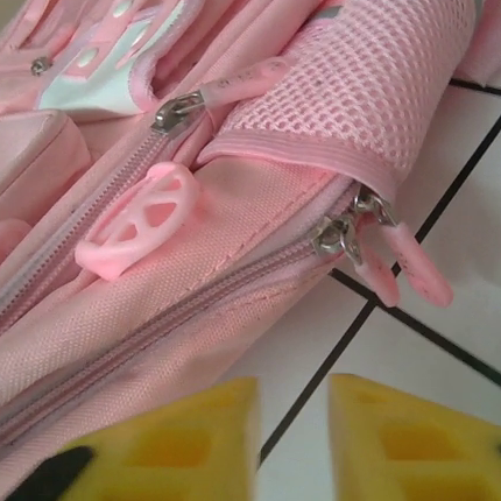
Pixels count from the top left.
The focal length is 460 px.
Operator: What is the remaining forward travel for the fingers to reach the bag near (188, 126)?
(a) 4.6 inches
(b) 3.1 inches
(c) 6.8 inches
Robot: b
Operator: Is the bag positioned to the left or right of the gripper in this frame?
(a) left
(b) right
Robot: a
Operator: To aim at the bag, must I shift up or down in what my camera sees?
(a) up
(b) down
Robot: a
